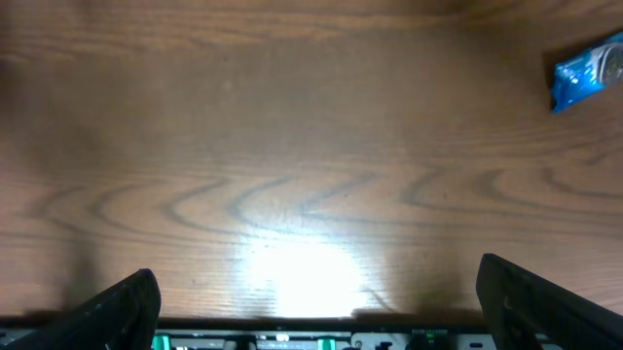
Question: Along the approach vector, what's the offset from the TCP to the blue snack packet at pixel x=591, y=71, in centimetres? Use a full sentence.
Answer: The axial distance from the jaws to the blue snack packet at pixel x=591, y=71 is 28.8 cm.

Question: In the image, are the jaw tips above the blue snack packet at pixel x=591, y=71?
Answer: No.

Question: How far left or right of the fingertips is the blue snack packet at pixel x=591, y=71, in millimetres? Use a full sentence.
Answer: Compared with the fingertips, the blue snack packet at pixel x=591, y=71 sits off to the side by 306 mm to the right.

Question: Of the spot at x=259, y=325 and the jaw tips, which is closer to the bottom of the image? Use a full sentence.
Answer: The spot at x=259, y=325 is nearer the bottom of the image than the jaw tips.

